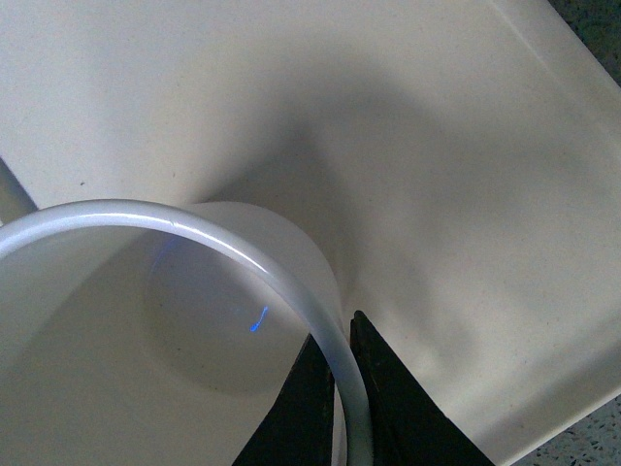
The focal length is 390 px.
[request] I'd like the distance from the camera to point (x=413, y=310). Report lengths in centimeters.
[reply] 14.9 centimeters
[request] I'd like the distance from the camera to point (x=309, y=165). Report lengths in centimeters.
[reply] 15.0 centimeters
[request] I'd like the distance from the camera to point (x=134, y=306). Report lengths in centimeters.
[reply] 15.0 centimeters
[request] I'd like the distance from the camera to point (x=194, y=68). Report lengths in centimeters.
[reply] 15.2 centimeters
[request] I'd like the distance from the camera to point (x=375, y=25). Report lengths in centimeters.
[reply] 14.8 centimeters
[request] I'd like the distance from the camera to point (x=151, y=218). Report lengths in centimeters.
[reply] 6.8 centimeters
